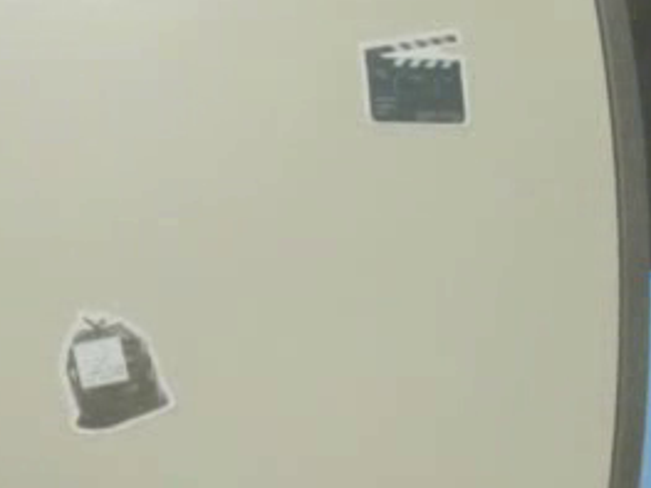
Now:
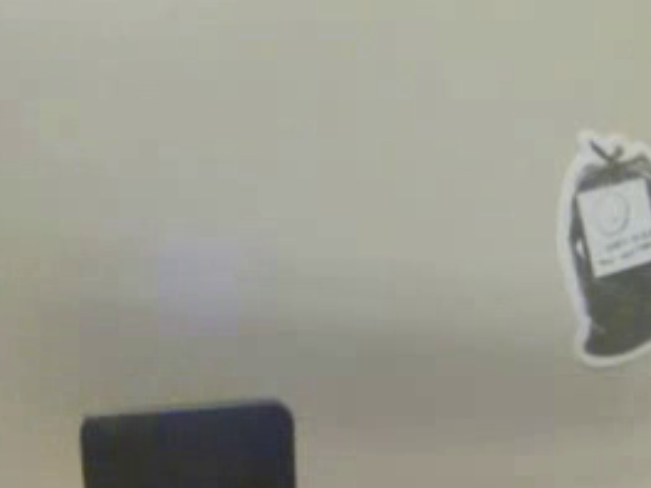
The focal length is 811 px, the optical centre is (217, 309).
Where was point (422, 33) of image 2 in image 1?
[11, 236]
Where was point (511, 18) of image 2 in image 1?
[70, 224]
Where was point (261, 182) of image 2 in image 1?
out of view
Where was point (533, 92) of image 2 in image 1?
[77, 274]
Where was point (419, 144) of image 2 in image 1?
[1, 308]
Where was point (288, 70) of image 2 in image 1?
out of view
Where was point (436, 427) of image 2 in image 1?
[7, 474]
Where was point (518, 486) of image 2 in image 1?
out of view
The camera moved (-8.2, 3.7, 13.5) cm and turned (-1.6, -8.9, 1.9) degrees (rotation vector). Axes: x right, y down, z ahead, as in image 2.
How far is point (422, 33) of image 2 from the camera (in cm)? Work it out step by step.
In image 1: (11, 236)
Lens distortion: too large to triangulate
Depth ≈ 18.1 cm
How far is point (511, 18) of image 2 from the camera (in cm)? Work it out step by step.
In image 1: (70, 224)
Lens distortion: too large to triangulate
Depth ≈ 17.9 cm
